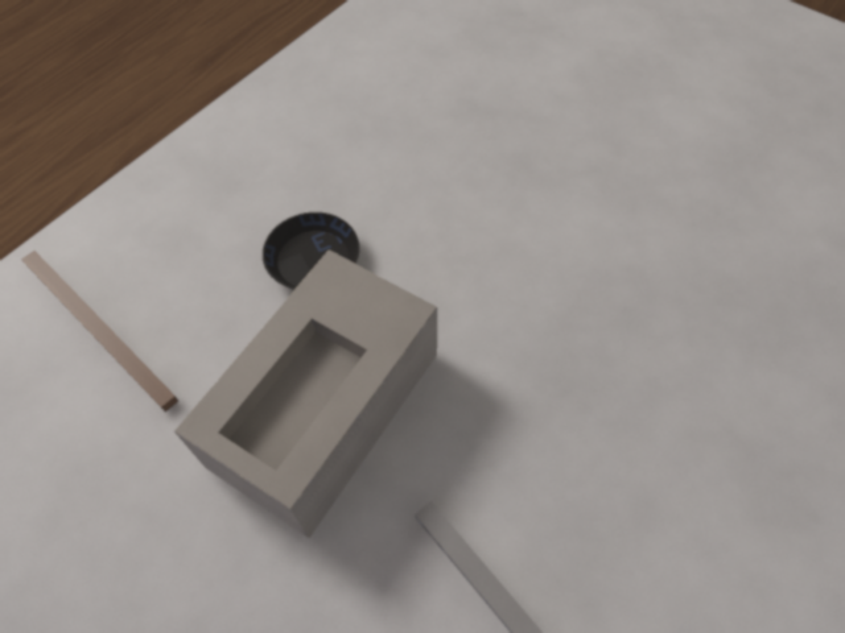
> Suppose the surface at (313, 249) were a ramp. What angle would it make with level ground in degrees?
0 deg.
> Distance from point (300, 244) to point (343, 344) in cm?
10.9 cm.
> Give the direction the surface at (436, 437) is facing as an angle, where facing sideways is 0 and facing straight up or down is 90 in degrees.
90 deg.
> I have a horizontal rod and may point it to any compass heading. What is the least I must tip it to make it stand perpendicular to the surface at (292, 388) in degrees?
90 deg.
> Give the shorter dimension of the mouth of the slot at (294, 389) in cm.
3.4 cm.
